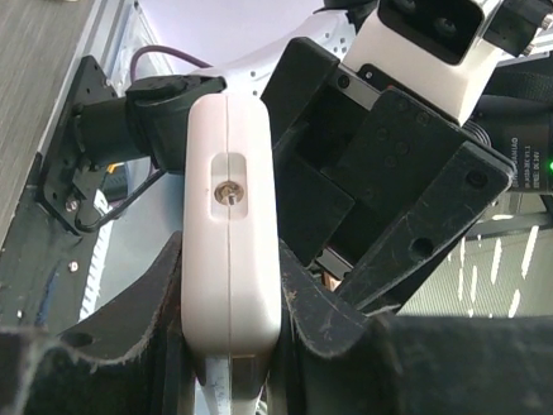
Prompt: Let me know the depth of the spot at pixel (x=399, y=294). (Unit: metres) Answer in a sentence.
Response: From where the picture was taken, the spot at pixel (x=399, y=294) is about 0.222 metres away.

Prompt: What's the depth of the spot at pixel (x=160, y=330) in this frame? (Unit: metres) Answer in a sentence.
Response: Looking through the camera, the spot at pixel (x=160, y=330) is about 0.083 metres away.

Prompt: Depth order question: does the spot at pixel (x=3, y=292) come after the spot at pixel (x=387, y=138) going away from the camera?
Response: Yep

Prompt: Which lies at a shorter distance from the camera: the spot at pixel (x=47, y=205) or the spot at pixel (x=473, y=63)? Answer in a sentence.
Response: In the depth comparison of the spot at pixel (x=47, y=205) and the spot at pixel (x=473, y=63), the closer one is the spot at pixel (x=473, y=63).

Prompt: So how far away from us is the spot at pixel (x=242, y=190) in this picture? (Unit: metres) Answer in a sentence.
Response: From the lens, the spot at pixel (x=242, y=190) is about 0.097 metres away.

